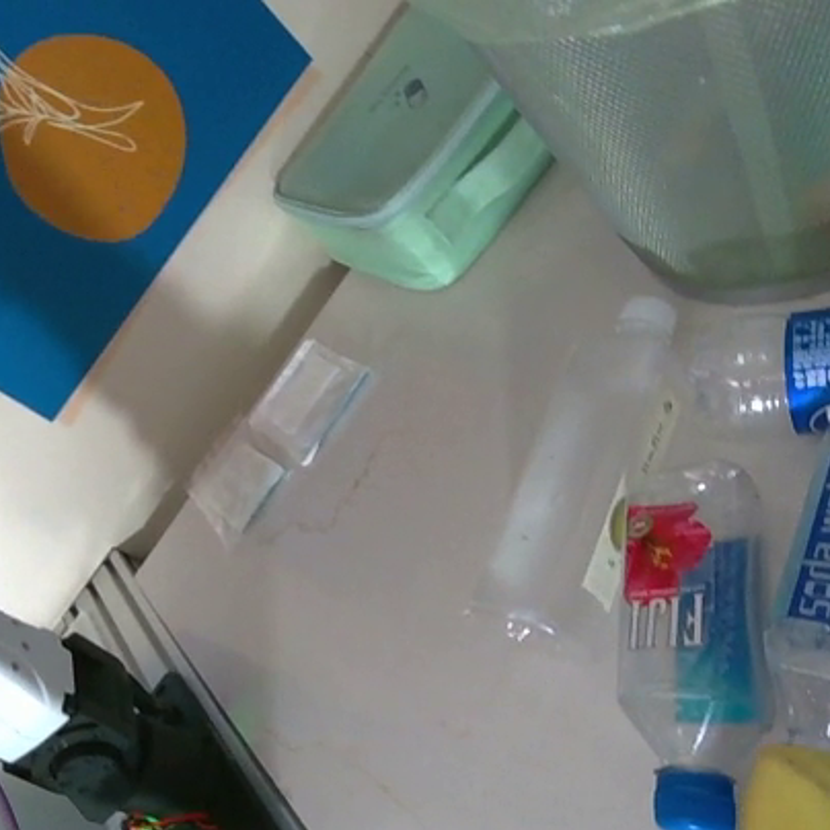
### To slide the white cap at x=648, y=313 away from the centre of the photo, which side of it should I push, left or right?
left

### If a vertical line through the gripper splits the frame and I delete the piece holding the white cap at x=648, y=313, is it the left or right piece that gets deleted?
right

